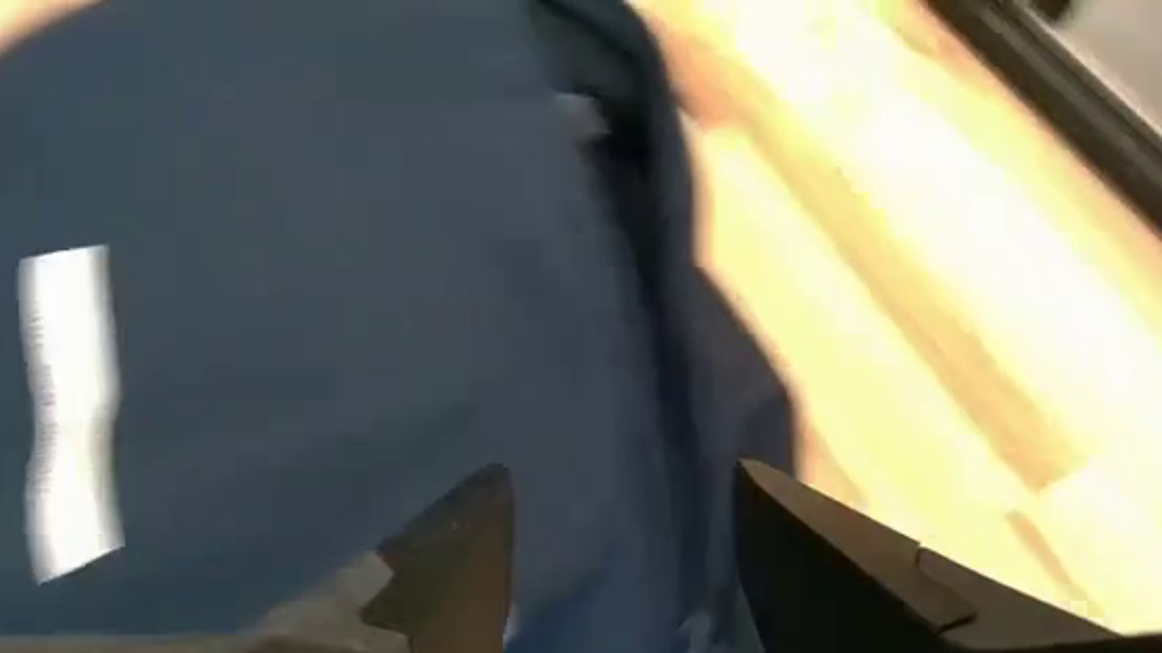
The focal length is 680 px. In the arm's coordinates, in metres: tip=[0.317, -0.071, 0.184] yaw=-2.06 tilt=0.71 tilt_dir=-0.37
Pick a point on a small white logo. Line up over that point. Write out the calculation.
Small white logo: pixel (76, 533)
Going straight down, the gripper lands at: (633, 551)
Offset right in the image ≈ -0.175 m
Offset up in the image ≈ 0.004 m
Image right, in the arm's axes = (cos(yaw), sin(yaw)) = (cos(-2.06), sin(-2.06)) = (-0.470, -0.883)
Image up, in the arm's axes = (-sin(yaw), cos(yaw)) = (0.883, -0.470)
Move = offset right × image right + offset up × image up = -0.175 × (-0.470, -0.883) + 0.004 × (0.883, -0.470) = (0.086, 0.153) m
Target = tip + move = (0.317, -0.071) + (0.086, 0.153) = (0.403, 0.082) m
Length of the move = √(0.086² + 0.153²) = 0.176 m
Lined up to begin with (within 0.02 m)? 0.176 ≥ 0.02, so no
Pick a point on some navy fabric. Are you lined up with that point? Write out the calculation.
Navy fabric: pixel (418, 309)
Going straight down, the gripper lands at: (633, 551)
Offset right in the image ≈ -0.070 m
Offset up in the image ≈ 0.079 m
Image right, in the arm's axes = (cos(yaw), sin(yaw)) = (cos(-2.06), sin(-2.06)) = (-0.470, -0.883)
Image up, in the arm's axes = (-sin(yaw), cos(yaw)) = (0.883, -0.470)
Move = offset right × image right + offset up × image up = -0.070 × (-0.470, -0.883) + 0.079 × (0.883, -0.470) = (0.103, 0.025) m
Target = tip + move = (0.317, -0.071) + (0.103, 0.025) = (0.420, -0.046) m
Length of the move = √(0.103² + 0.025²) = 0.106 m
Lined up (within 0.02 m)? 0.106 ≥ 0.02, so no
